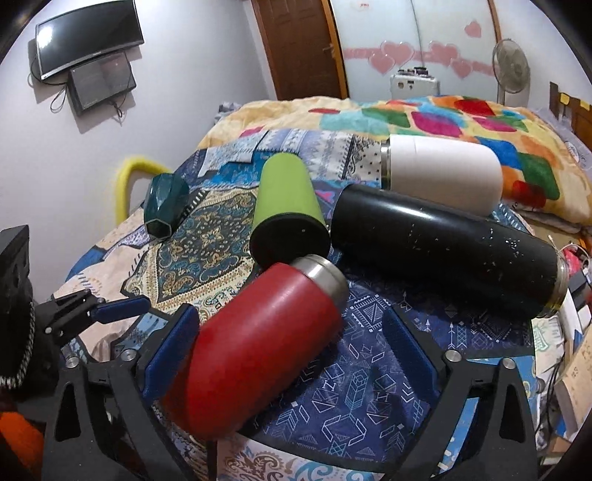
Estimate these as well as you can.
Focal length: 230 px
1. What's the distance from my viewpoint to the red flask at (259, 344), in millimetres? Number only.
103
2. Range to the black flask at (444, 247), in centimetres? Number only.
12.4
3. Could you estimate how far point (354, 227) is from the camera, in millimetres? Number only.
161
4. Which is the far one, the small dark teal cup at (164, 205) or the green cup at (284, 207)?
small dark teal cup
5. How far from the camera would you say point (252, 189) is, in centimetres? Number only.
35.2
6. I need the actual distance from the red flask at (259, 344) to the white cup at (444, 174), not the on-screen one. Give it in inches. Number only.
8.3
